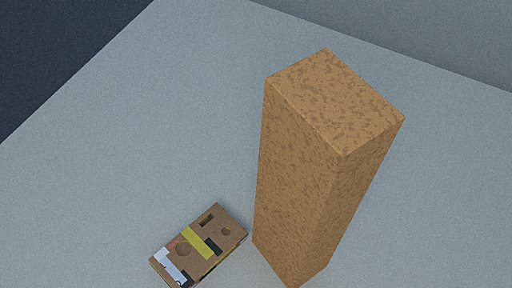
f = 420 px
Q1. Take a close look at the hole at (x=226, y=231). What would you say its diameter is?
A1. 9 millimeters

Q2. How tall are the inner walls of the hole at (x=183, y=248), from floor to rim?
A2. 4 millimeters

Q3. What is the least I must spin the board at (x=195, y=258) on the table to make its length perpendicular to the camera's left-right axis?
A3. 42°

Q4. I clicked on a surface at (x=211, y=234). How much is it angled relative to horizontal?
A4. 0°

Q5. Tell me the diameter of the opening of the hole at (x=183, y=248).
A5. 16 millimeters

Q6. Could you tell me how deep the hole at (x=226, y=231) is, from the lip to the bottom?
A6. 4 millimeters

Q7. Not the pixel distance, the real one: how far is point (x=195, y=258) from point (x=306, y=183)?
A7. 186 millimeters

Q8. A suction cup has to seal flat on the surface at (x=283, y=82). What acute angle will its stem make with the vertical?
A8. 0°

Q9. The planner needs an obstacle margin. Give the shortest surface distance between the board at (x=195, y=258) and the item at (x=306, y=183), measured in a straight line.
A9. 5 millimeters

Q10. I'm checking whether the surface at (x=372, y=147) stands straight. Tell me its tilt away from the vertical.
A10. 0°

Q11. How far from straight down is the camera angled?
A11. 35°

